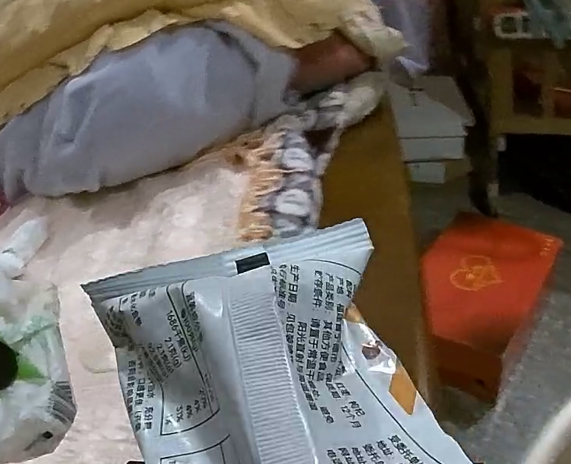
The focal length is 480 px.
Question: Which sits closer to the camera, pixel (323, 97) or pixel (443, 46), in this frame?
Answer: pixel (323, 97)

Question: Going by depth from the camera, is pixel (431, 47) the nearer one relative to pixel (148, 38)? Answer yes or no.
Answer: no

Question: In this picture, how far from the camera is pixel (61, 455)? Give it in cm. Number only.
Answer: 23.1

